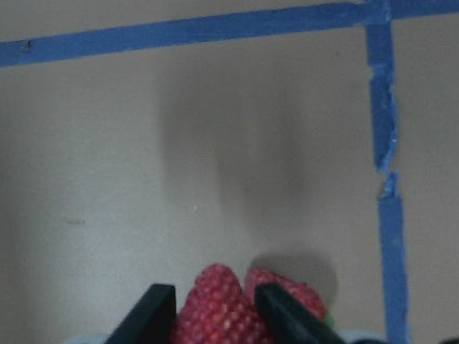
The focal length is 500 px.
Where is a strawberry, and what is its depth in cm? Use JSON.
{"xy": [220, 343], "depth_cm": 13.3}
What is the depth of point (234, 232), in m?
0.204
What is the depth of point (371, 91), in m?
0.195
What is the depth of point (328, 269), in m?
0.202
